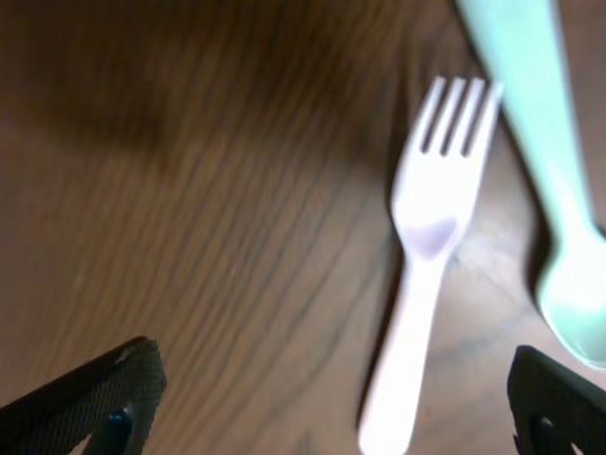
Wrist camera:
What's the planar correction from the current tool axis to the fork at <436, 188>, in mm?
right by 33 mm / up by 28 mm
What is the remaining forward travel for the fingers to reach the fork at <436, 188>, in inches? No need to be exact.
2 in
